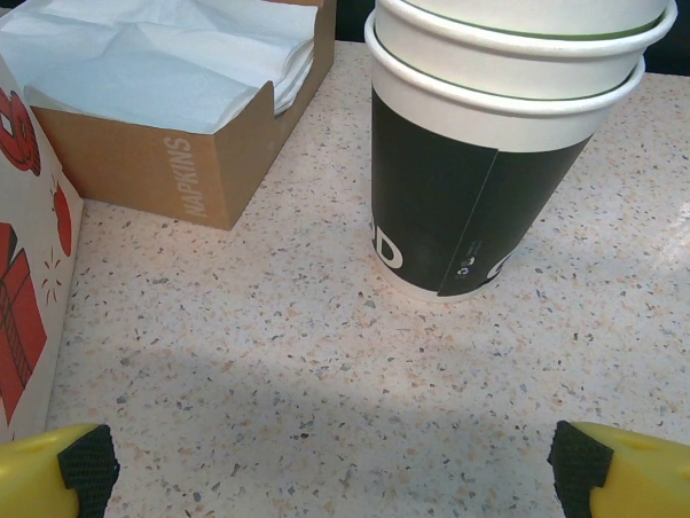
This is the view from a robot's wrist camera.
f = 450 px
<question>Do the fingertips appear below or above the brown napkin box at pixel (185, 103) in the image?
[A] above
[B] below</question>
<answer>[B] below</answer>
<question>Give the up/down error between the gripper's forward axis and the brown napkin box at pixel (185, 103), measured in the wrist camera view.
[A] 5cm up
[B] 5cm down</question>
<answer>[A] 5cm up</answer>
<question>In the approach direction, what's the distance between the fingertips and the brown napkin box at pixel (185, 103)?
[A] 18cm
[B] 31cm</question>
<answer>[A] 18cm</answer>
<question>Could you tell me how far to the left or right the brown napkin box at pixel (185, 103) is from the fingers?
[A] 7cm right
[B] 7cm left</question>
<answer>[B] 7cm left</answer>
